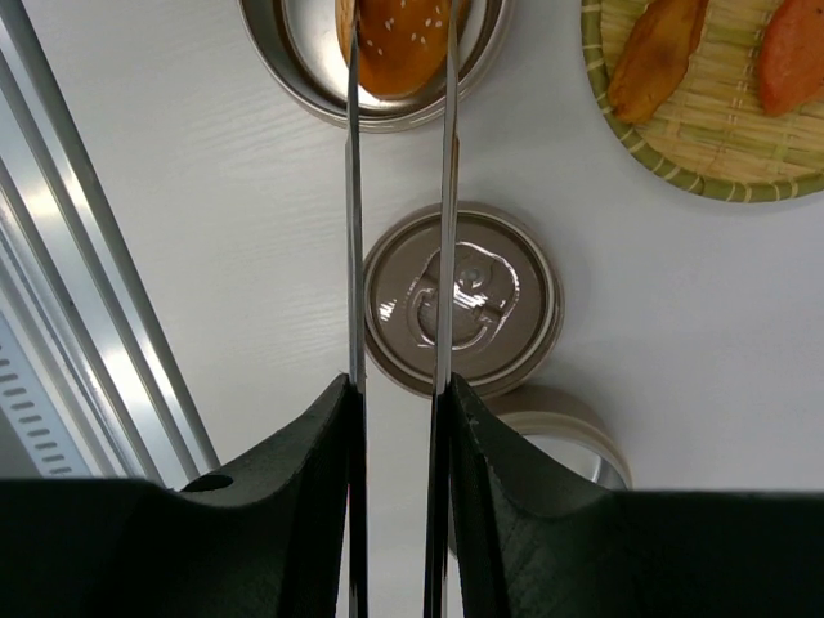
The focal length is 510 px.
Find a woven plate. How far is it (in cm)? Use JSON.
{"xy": [711, 142], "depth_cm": 24.2}
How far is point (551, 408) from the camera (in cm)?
28.0
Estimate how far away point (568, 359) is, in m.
0.304
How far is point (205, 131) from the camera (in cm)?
27.3
